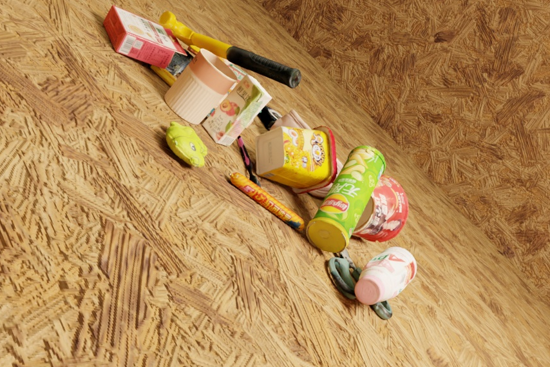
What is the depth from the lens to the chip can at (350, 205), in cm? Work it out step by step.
Opposite edges: (372, 147), (320, 249)
Actual size parallel to the image plane ≈ 19.8 cm
Size in the image = √((372 - 320)² + (249 - 147)²) = 114 px
Focal length ≈ 590 px
Distance from the camera = focal length · actual size / size in the image = 590 · 19.8 / 114 = 102.5 cm
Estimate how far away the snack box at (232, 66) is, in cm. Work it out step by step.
Opposite edges: (188, 45), (244, 76)
Actual size parallel to the image plane ≈ 13.3 cm
Size in the image = √((244 - 188)² + (76 - 45)²) = 64 px
Distance from the camera = focal length · actual size / size in the image = 590 · 13.3 / 64 = 122.6 cm
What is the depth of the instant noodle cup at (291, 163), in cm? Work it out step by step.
Opposite edges: (255, 159), (336, 159)
Actual size parallel to the image plane ≈ 14.7 cm
Size in the image = 336 - 255 = 81 px
Distance from the camera = focal length · actual size / size in the image = 590 · 14.7 / 81 = 107.1 cm
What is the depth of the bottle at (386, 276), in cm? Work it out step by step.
Opposite edges: (409, 251), (359, 301)
Actual size parallel to the image plane ≈ 11.2 cm
Size in the image = √((409 - 359)² + (301 - 251)²) = 71 px
Distance from the camera = focal length · actual size / size in the image = 590 · 11.2 / 71 = 93.1 cm
